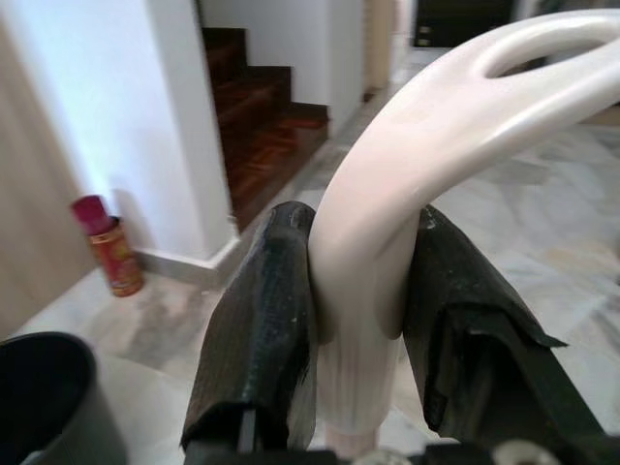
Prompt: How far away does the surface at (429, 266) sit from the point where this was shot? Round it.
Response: 7 centimeters.

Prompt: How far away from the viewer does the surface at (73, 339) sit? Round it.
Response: 78 centimeters.

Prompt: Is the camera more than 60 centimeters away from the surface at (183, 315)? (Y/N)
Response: Y.

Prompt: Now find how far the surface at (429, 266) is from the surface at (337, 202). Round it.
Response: 2 centimeters.

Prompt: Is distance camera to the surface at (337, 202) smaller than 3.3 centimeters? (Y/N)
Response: N.

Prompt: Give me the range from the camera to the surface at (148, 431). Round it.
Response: 86 centimeters.

